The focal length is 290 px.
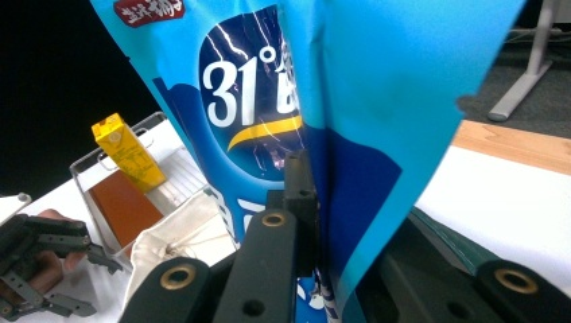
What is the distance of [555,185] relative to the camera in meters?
0.269

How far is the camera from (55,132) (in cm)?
103.9

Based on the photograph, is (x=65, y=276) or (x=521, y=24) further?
(x=521, y=24)

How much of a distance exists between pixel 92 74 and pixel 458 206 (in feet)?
3.939

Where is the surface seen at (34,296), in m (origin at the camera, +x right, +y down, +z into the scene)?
(-0.237, 0.128, 0.275)

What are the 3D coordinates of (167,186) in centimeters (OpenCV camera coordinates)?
(-18.1, 3.9, 45.2)

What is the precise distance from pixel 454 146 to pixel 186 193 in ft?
1.202

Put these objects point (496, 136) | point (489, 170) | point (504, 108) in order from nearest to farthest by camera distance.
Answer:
point (489, 170) → point (496, 136) → point (504, 108)

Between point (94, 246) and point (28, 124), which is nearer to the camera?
point (94, 246)

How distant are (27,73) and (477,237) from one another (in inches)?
49.71

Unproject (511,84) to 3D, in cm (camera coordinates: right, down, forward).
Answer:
(107.1, -36.5, 137.6)

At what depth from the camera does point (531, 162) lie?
31.4 cm

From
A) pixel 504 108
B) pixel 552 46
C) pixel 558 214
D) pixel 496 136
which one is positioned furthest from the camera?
pixel 552 46

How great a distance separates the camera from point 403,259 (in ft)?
0.201

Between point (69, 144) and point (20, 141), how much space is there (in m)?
0.133

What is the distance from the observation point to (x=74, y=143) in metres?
1.087

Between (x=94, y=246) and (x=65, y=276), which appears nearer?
(x=94, y=246)

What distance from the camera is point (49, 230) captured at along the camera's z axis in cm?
31.6

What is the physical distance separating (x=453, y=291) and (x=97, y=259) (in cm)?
36.7

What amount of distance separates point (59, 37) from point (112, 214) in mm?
946

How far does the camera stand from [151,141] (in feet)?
1.914

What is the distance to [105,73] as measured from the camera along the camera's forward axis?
1.064 meters

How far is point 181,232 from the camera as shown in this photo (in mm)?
255
